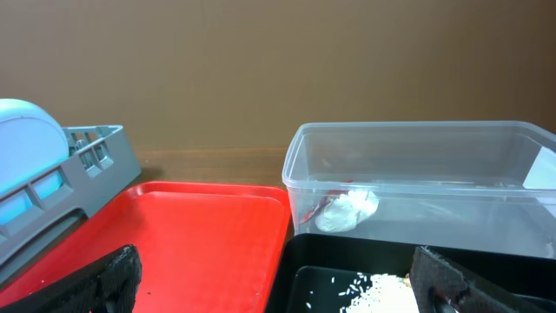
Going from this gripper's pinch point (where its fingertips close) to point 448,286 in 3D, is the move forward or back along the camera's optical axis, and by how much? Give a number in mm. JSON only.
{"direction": "back", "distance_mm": 20}

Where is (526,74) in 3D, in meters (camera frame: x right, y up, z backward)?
(0.457, 0.149, -0.509)

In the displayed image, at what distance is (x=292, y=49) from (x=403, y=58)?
0.690ft

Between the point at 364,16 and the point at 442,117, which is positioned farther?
the point at 442,117

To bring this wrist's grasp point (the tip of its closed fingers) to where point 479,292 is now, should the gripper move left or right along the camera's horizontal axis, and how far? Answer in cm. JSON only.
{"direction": "right", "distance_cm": 4.7}

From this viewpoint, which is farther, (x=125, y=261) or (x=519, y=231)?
(x=519, y=231)

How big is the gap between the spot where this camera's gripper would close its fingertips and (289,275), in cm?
22.3

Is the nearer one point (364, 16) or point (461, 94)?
point (364, 16)

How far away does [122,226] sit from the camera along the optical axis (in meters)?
0.418

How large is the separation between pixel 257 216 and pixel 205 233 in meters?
0.076

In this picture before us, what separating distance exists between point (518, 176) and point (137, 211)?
565mm

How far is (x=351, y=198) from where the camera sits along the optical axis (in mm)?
284

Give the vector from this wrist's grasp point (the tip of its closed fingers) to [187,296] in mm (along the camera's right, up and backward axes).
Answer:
(-94, -116, -206)

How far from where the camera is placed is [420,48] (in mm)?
515

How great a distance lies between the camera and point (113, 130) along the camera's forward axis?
0.551 meters

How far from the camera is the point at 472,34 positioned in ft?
1.618

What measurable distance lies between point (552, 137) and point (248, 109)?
487 millimetres

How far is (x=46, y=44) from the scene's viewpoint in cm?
61.2

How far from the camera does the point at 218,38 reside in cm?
55.7

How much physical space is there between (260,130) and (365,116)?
227 mm

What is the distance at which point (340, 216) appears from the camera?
0.301 metres

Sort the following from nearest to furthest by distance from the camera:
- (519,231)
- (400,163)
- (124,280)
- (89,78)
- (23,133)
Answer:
(124,280), (519,231), (23,133), (400,163), (89,78)

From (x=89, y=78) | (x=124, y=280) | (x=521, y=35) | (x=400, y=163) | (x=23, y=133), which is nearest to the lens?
(x=124, y=280)

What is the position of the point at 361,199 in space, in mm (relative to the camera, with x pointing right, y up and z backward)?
(87, -44, -282)

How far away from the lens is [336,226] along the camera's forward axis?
12.23 inches

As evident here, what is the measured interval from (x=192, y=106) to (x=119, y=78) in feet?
0.568

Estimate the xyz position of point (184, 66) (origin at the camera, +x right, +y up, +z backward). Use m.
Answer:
(-0.191, 0.188, -0.592)
